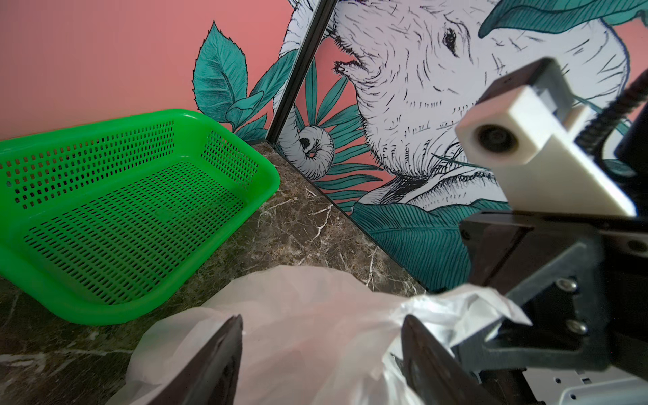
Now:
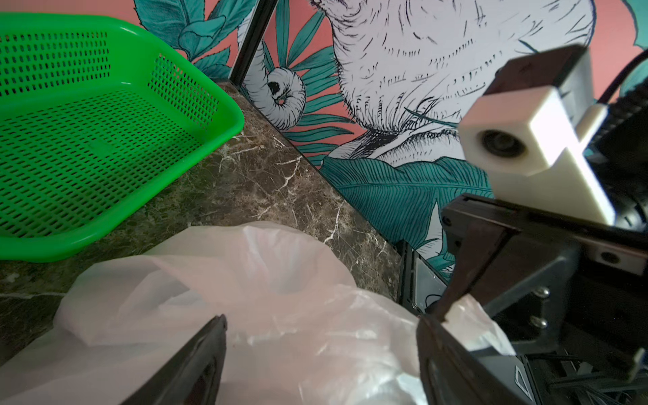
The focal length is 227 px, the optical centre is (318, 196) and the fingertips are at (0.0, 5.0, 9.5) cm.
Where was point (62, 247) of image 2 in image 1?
[136, 308]
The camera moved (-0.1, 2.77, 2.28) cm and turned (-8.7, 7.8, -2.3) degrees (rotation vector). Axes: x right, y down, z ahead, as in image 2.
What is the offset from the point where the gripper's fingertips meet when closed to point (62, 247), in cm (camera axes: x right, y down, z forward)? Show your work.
Same point in image 1: (136, 308)
Lens distortion: small, but non-square pixels can throw off triangulation
Estimated depth ≈ 19.1 cm
Right of the camera ≈ -21.6 cm
Down from the camera ≈ 4.1 cm
Offset = (right, down, depth) - fingertips = (-21.6, 4.1, 19.1) - (0.0, 5.0, 9.5) = (-21.6, -0.9, 9.6) cm
Between the fingers? no
